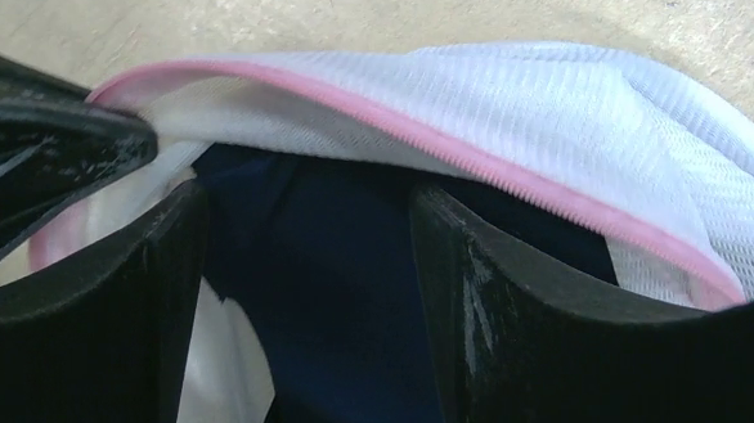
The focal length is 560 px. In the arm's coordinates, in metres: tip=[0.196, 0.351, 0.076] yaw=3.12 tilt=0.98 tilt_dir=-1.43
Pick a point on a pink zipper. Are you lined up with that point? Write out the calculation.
Pink zipper: at (138, 85)
Spot straight below the gripper: (330, 190)
Offset right in the image: about -0.041 m
Offset up in the image: about 0.029 m
Image right, in the arm's axes = (cos(yaw), sin(yaw)) = (cos(3.12), sin(3.12)) = (-1.000, 0.022)
Image up, in the arm's axes = (-sin(yaw), cos(yaw)) = (-0.022, -1.000)
Move = offset right * image right + offset up * image up = -0.041 * (-1.000, 0.022) + 0.029 * (-0.022, -1.000) = (0.040, -0.030) m
Target = tip + move = (0.196, 0.351) + (0.040, -0.030) = (0.236, 0.321) m
Distance to move = sqrt(0.040^2 + (-0.030)^2) = 0.050 m
Lined up (within 0.02 m)? 0.050 >= 0.02, so no
